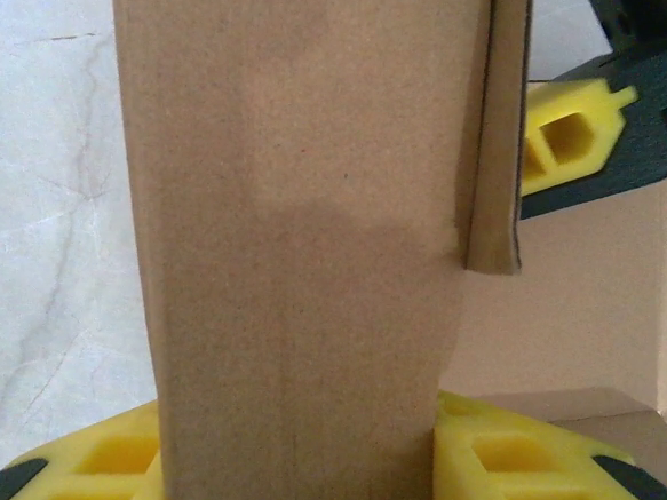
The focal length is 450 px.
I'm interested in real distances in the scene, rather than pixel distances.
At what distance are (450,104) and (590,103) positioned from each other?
0.05 metres

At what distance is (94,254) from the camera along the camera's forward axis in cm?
19.2

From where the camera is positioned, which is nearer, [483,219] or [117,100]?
[483,219]

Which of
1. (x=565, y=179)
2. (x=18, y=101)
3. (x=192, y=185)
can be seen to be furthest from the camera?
(x=18, y=101)

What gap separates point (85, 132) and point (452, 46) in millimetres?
179

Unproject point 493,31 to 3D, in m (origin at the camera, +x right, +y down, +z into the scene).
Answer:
(0.022, -0.030, 0.062)

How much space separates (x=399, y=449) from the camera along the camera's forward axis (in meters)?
0.07

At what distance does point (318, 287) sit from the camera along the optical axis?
0.198 ft

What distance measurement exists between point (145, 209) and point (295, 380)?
3.0 centimetres

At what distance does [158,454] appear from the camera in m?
0.07

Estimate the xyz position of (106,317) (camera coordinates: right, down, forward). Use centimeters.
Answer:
(-10.1, 3.0, 19.5)

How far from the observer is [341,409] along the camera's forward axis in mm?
63

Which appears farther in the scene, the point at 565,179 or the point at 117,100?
the point at 117,100

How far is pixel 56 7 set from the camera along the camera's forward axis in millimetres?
182

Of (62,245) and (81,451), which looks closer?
(81,451)

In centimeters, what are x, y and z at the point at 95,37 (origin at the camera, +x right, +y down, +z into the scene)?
(-10.3, -9.2, 18.6)

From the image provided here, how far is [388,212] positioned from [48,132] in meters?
0.18

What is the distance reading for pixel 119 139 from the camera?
19.0cm

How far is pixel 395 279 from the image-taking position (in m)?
0.06

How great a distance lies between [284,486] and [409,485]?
0.02 meters

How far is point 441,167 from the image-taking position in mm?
63

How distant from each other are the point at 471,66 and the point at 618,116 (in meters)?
0.05

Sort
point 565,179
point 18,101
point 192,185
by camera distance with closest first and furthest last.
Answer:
point 192,185, point 565,179, point 18,101
